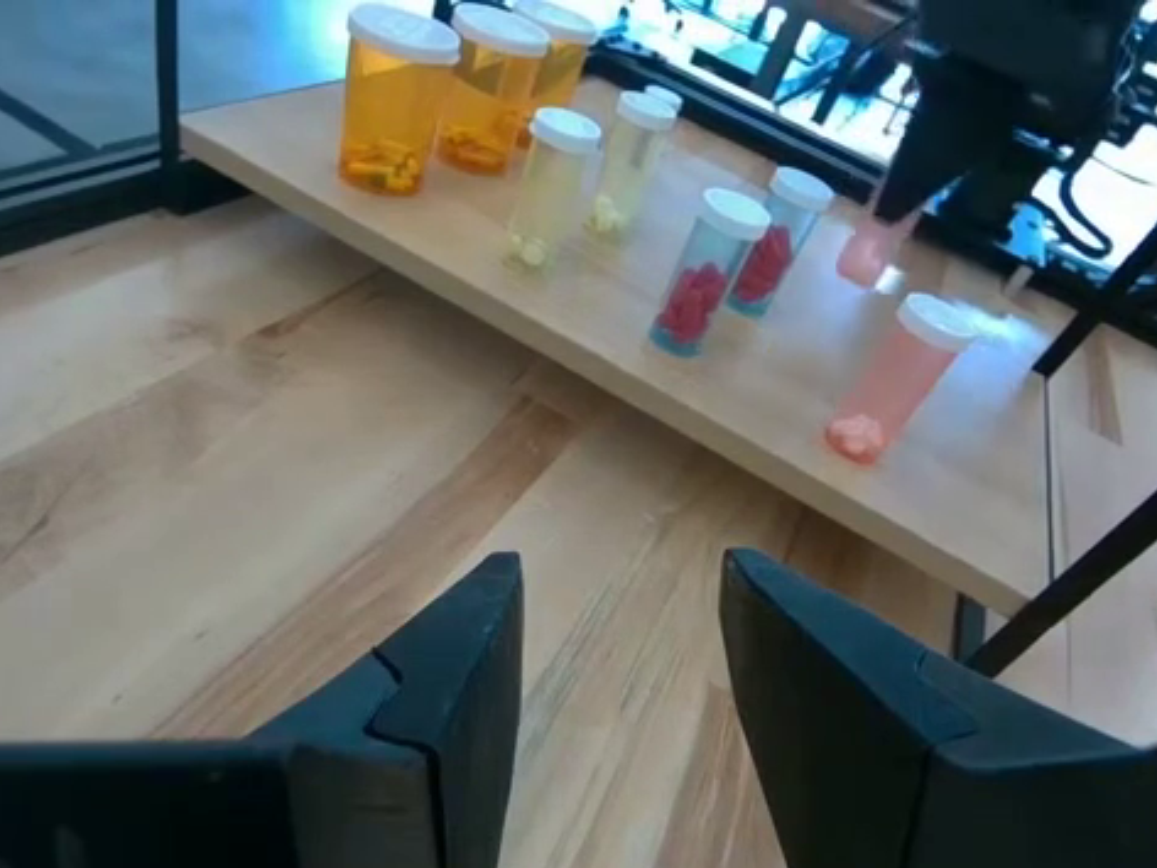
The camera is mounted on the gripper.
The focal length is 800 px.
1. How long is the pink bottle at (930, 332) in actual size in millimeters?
64
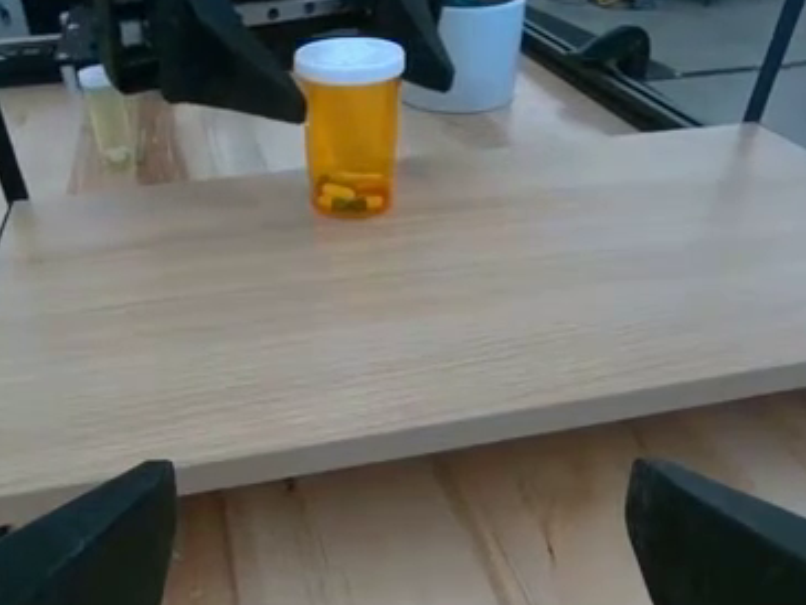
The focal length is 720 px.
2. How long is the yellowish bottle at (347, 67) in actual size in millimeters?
79
